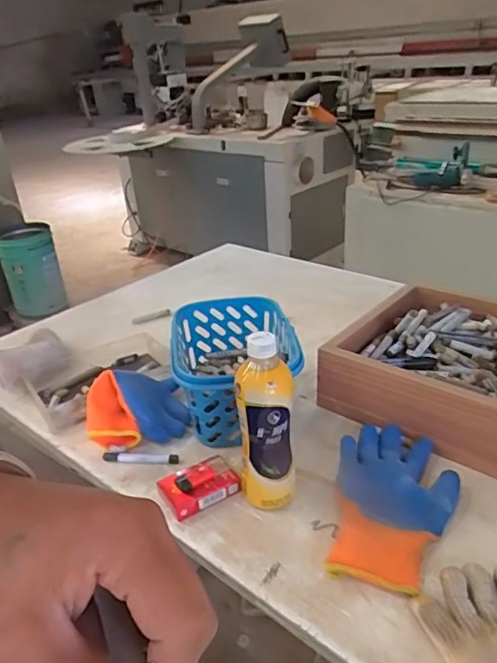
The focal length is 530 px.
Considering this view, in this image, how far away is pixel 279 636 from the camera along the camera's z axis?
1.22 m

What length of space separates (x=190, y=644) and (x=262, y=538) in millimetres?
423

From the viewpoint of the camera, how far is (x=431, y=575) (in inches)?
21.07

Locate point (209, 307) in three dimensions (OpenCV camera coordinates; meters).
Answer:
(-0.062, -0.037, 0.838)

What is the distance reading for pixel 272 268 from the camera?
1309 mm

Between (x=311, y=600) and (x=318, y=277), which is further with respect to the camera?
(x=318, y=277)

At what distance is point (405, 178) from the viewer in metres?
2.11

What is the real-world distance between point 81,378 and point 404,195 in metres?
1.63

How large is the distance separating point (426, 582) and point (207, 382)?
322 millimetres

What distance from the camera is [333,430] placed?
2.441 ft

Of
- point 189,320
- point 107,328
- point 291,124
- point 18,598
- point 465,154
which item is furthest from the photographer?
point 291,124

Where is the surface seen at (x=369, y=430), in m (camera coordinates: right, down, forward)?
(0.163, 0.133, 0.708)

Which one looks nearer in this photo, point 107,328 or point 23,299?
point 107,328

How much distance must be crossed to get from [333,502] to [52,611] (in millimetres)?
470

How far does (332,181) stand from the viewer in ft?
9.19

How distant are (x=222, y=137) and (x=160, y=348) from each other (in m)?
2.05

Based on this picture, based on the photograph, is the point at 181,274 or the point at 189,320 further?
the point at 181,274

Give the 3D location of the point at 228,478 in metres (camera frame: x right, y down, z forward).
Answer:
(-0.025, 0.181, 0.638)

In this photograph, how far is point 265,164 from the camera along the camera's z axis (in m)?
2.61

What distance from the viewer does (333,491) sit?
2.061 feet

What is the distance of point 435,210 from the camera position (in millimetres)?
2026

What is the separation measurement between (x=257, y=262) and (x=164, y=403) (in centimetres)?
65.1

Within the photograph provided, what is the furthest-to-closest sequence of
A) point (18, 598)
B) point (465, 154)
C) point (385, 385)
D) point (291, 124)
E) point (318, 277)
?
point (291, 124) → point (465, 154) → point (318, 277) → point (385, 385) → point (18, 598)
